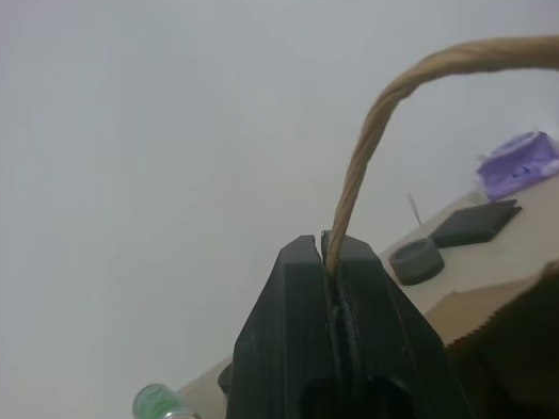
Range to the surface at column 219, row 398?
53.1 cm
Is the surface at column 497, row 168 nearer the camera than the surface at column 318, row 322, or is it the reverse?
the surface at column 318, row 322
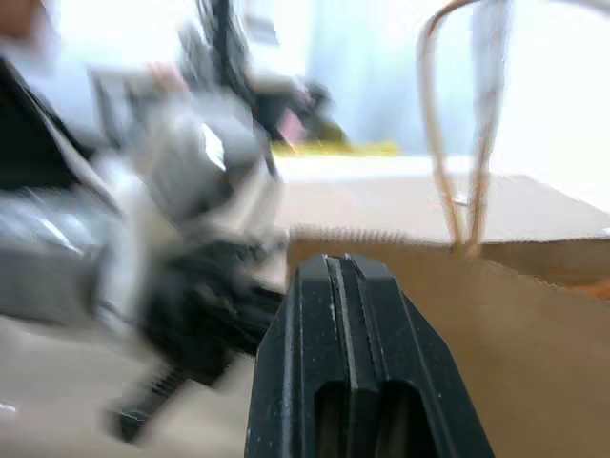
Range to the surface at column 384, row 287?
7.3 cm
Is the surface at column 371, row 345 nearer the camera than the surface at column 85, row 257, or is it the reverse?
the surface at column 371, row 345
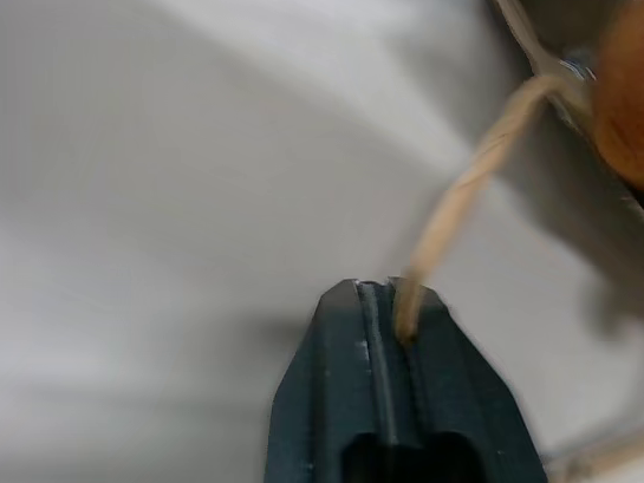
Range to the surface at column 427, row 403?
6.1 cm
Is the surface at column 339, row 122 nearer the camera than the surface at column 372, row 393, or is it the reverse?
the surface at column 372, row 393
